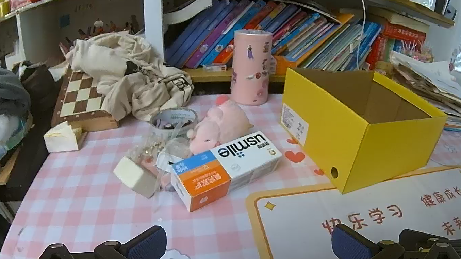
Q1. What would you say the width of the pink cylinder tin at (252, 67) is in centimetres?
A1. around 7.7 cm

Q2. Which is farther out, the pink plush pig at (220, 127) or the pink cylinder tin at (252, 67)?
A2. the pink cylinder tin

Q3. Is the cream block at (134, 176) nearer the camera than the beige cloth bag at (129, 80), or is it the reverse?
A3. the cream block

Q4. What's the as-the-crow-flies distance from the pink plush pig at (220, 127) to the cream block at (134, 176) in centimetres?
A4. around 14.1 cm

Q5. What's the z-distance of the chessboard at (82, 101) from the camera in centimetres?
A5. around 42.2 cm

